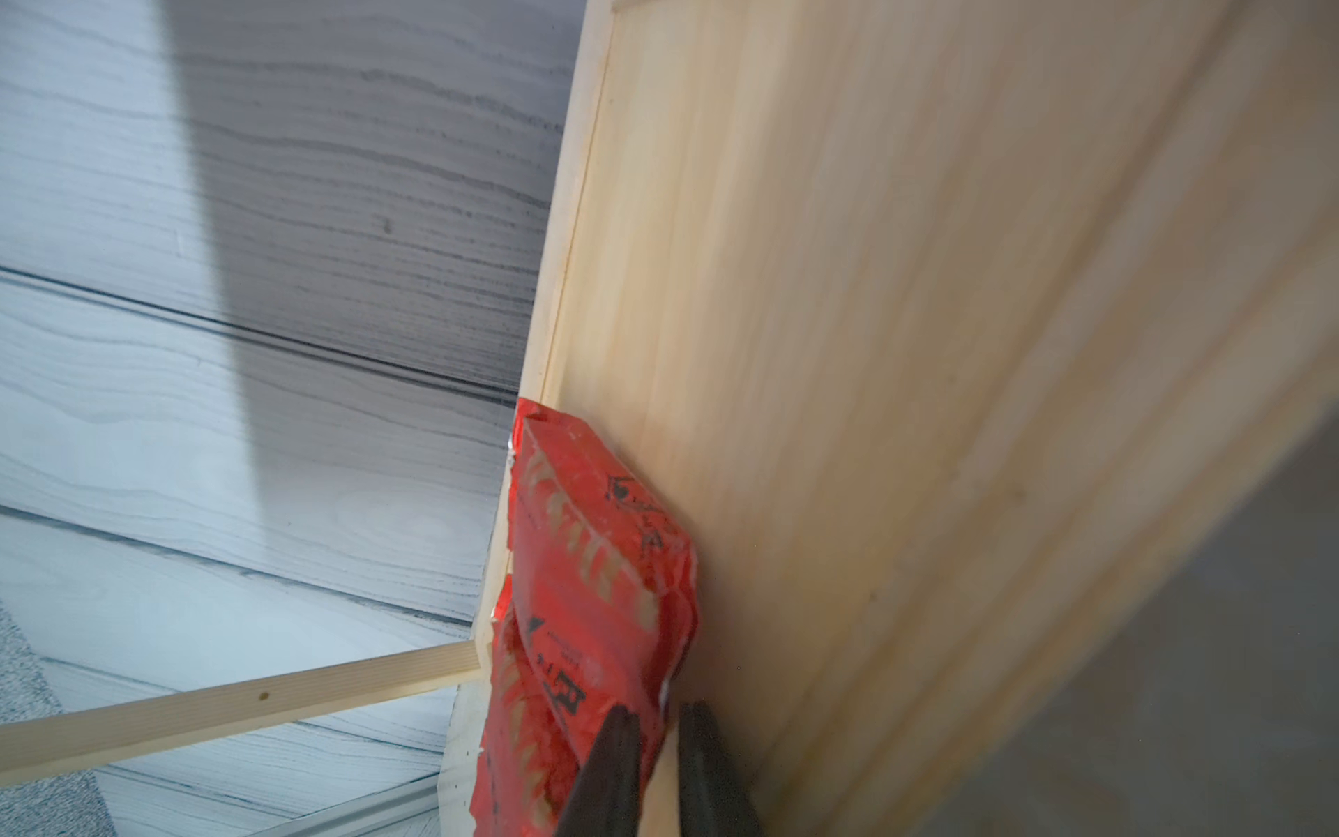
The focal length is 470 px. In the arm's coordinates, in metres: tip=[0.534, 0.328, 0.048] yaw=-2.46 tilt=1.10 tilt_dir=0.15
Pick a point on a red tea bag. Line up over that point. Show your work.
Red tea bag: at (601, 566)
Going straight down, the gripper lands at: (693, 703)
Offset right in the picture ≈ -0.004 m
Offset up in the picture ≈ 0.028 m
Picture right, in the arm's axes = (cos(yaw), sin(yaw)) = (cos(-2.46), sin(-2.46)) = (-0.777, -0.630)
Picture up, in the arm's axes = (-sin(yaw), cos(yaw)) = (0.630, -0.777)
Move = offset right × picture right + offset up × picture up = -0.004 × (-0.777, -0.630) + 0.028 × (0.630, -0.777) = (0.021, -0.019) m
New position = tip + move = (0.534, 0.328) + (0.021, -0.019) = (0.555, 0.309) m
Distance to move = √(0.021² + (-0.019)²) = 0.028 m
Lined up before moving (within 0.02 m)? 0.028 ≥ 0.02, so no
